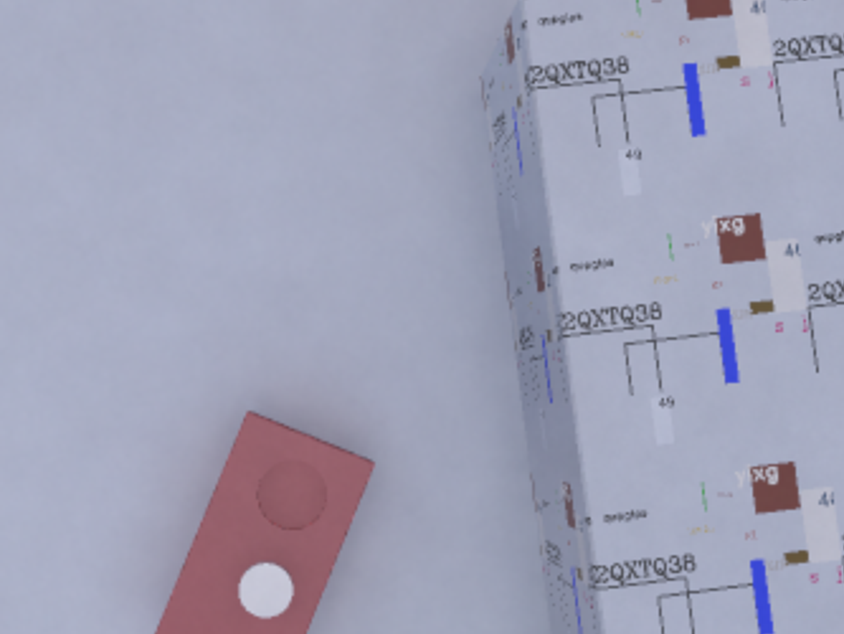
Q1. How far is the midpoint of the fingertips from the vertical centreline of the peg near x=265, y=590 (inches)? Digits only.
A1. 1.1

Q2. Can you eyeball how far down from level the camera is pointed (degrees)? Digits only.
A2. 84

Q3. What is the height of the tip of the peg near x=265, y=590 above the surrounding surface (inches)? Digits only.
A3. 0.3

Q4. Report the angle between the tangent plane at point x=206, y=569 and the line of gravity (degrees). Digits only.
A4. 90

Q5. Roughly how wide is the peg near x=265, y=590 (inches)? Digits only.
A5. 0.6

